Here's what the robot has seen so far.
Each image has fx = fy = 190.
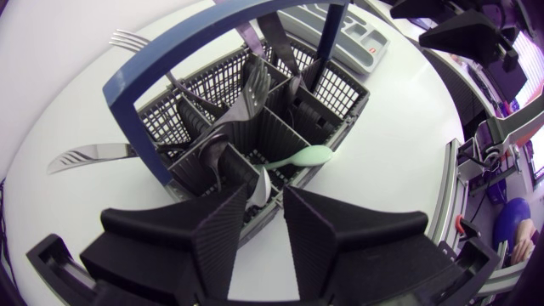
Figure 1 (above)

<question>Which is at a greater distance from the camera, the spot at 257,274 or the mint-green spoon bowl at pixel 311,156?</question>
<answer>the spot at 257,274</answer>
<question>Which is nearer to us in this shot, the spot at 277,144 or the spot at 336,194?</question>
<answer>the spot at 277,144</answer>
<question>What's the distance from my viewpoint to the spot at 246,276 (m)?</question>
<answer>roughly 0.196 m</answer>
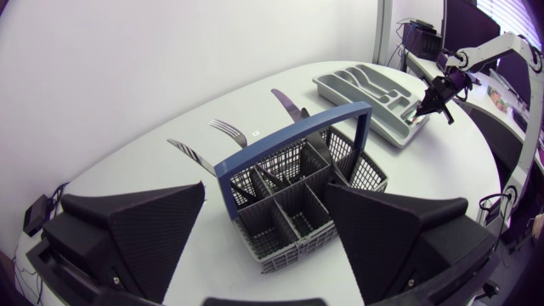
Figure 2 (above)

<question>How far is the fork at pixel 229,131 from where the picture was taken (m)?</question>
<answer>roughly 0.281 m</answer>
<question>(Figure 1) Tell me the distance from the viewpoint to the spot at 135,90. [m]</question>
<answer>roughly 0.062 m</answer>
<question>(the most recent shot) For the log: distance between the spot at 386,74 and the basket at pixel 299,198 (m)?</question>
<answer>roughly 0.773 m</answer>
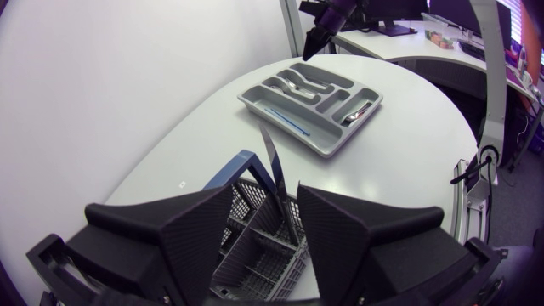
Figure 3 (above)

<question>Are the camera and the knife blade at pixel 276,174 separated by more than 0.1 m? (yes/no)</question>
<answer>yes</answer>
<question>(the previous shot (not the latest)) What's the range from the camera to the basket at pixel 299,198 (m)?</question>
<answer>roughly 0.287 m</answer>
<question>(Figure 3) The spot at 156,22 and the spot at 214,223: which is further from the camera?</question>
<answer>the spot at 156,22</answer>
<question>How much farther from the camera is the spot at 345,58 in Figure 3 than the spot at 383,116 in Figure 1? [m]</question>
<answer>0.412 m</answer>
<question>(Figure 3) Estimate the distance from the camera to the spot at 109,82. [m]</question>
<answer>roughly 0.454 m</answer>
